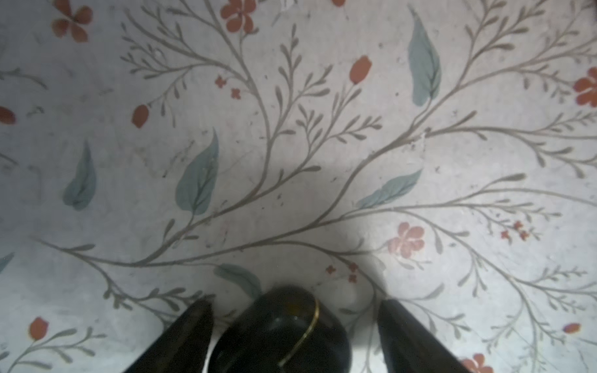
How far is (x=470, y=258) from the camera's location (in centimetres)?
9.6

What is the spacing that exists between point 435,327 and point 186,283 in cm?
11.1

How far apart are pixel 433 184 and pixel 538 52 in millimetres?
57

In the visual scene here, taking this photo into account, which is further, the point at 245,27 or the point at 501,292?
the point at 501,292

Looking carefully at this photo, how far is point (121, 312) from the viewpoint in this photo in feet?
0.30

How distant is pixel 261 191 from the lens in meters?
0.09

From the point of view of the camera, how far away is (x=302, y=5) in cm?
7.6

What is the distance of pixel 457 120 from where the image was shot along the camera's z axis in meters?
0.09

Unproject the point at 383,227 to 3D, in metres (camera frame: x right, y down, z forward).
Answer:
(0.035, 0.016, 0.092)

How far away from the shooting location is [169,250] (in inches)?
3.51

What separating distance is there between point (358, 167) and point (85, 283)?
4.78 inches

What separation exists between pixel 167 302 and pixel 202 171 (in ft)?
0.18

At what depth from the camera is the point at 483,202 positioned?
9.2 cm

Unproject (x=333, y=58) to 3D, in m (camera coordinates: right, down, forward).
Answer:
(0.013, -0.043, 0.080)

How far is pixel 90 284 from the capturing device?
0.295 ft

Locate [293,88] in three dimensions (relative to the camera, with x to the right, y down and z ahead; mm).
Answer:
(-2, -34, 81)

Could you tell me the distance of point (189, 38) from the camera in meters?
0.08

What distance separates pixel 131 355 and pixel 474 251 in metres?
0.16

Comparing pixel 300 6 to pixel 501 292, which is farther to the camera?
pixel 501 292

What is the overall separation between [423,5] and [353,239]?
0.08 m
